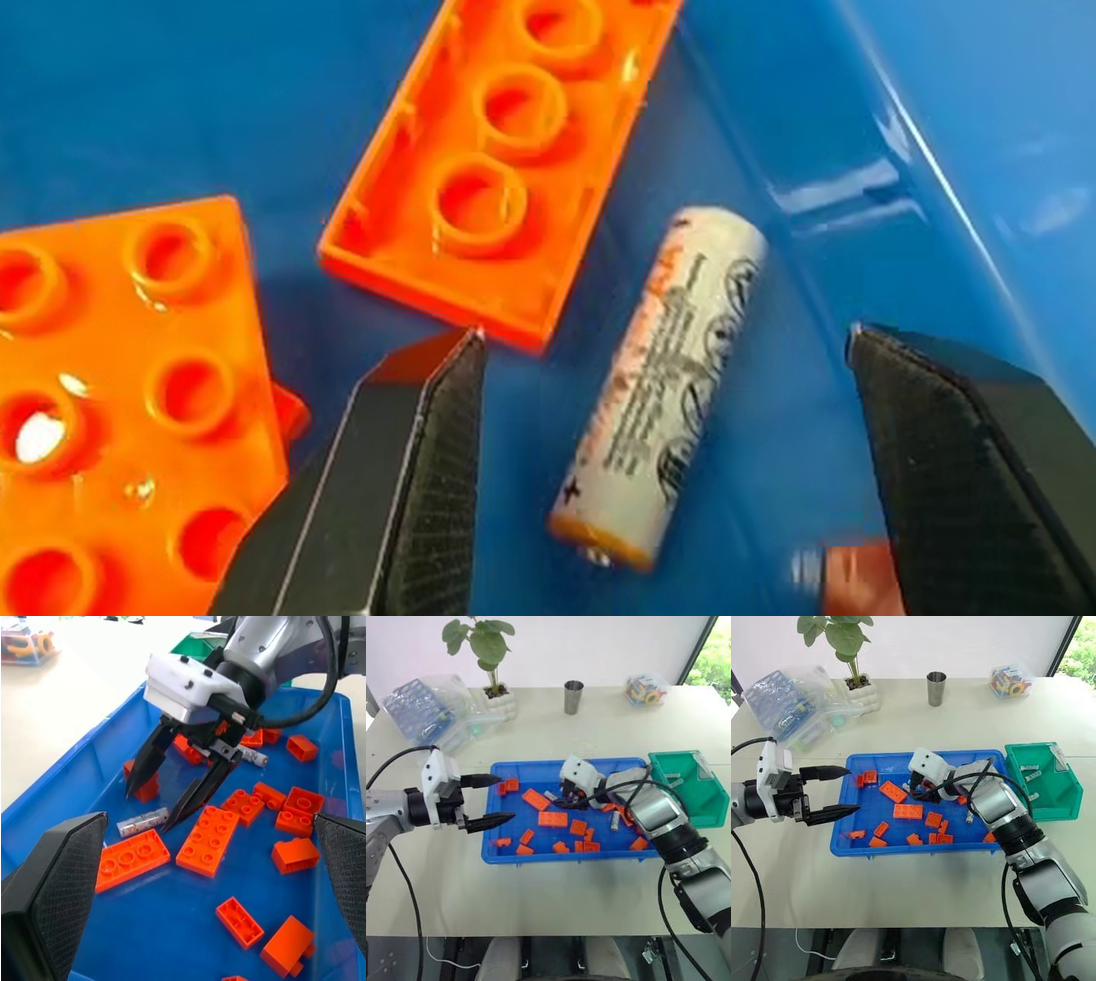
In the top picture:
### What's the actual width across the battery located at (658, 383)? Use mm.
I'd estimate 14mm.

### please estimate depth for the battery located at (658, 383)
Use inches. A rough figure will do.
The camera is 5in from the battery located at (658, 383).

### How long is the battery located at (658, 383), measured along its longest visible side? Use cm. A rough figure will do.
Around 5cm long.

